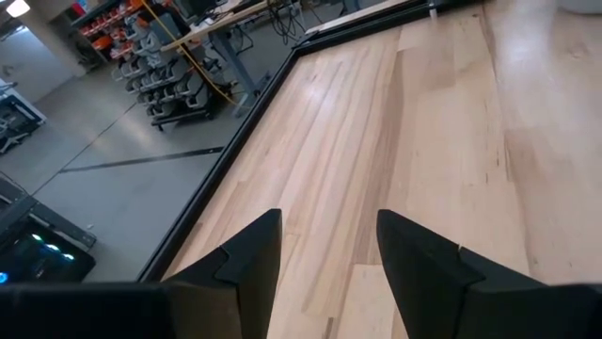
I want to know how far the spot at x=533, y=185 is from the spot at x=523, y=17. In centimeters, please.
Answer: 35.2 centimeters
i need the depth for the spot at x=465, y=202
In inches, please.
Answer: 11.4 inches
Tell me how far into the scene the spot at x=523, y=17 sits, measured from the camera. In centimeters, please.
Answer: 47.2 centimeters
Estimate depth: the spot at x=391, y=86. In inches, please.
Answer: 19.5 inches
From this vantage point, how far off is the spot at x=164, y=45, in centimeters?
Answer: 285.8 centimeters
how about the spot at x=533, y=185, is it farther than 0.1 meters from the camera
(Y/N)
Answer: Y
